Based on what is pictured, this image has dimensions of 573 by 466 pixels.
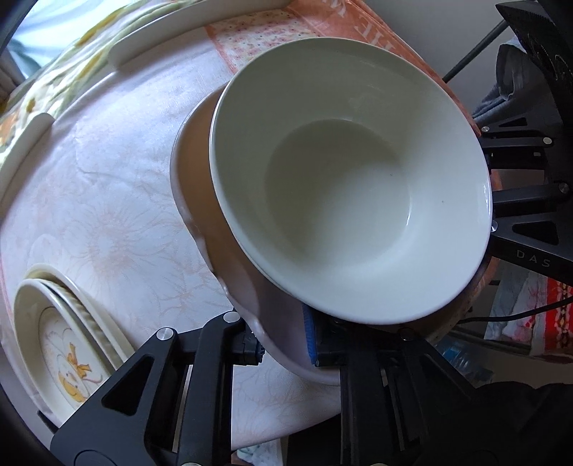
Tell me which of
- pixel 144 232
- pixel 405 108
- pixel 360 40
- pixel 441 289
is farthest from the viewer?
pixel 360 40

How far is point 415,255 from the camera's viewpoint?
9.3 cm

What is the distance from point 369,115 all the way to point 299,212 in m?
0.072

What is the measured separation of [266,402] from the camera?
115mm

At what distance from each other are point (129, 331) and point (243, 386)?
0.092 m

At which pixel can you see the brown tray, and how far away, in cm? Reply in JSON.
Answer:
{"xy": [195, 168], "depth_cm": 8.1}

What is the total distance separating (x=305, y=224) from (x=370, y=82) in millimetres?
86

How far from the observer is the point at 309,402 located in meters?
0.117

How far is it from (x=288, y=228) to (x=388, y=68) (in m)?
0.100

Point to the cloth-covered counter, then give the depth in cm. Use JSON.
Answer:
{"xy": [107, 214], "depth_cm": 12.9}

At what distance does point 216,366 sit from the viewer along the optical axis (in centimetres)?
5.4

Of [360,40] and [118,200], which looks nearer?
[118,200]

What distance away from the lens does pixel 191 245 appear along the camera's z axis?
0.132 metres

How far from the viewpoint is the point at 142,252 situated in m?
0.128

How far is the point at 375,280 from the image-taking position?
0.090 metres

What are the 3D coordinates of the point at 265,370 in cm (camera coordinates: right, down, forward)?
(-1.4, 10.1, 12.0)

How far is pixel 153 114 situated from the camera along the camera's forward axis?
0.480ft

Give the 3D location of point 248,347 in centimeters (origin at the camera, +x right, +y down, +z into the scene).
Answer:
(-1.4, 4.7, 6.9)

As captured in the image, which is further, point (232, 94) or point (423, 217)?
point (423, 217)
